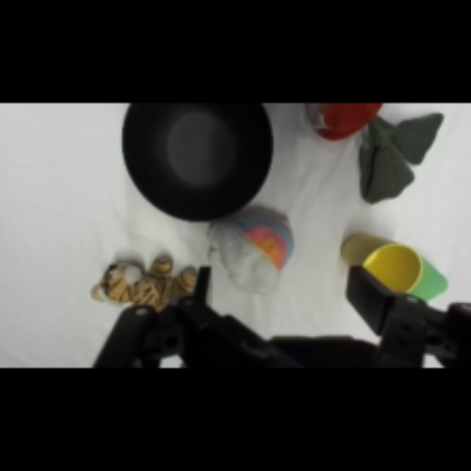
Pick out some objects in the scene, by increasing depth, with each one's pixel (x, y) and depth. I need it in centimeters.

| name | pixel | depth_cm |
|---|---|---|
| red object | [341, 120] | 28.4 |
| dark green fabric leaf | [415, 137] | 33.4 |
| dark green fabric leaf | [392, 175] | 33.6 |
| dark green fabric leaf | [366, 154] | 34.1 |
| black bowl | [190, 160] | 35.6 |
| yellow cup | [396, 265] | 36.2 |
| tiger plush toy | [123, 282] | 36.3 |
| green cup | [432, 282] | 37.9 |

